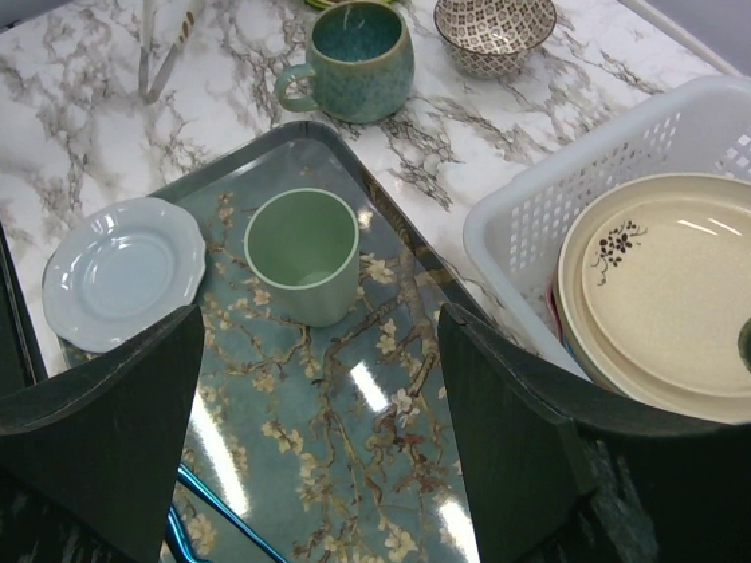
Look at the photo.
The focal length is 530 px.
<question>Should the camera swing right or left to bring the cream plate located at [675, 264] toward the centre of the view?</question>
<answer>right</answer>
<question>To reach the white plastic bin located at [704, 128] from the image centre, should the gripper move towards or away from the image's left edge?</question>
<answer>away from</answer>
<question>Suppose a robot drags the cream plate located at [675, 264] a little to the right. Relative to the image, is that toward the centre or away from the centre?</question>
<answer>away from the centre</answer>
